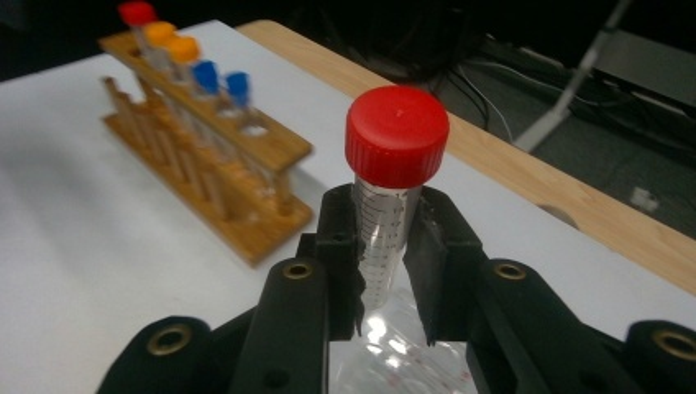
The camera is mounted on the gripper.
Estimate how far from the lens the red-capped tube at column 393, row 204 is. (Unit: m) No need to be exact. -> The depth is 0.08 m.
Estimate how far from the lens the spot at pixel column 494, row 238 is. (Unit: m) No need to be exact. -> The depth is 0.31 m.
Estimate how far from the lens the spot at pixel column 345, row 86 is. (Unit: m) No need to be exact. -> The depth is 0.49 m.
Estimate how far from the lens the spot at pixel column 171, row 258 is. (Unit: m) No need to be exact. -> The depth is 0.28 m.
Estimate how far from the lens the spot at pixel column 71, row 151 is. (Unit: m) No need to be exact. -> The depth is 0.35 m.
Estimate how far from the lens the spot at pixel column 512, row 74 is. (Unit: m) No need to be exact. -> The depth is 1.77 m.
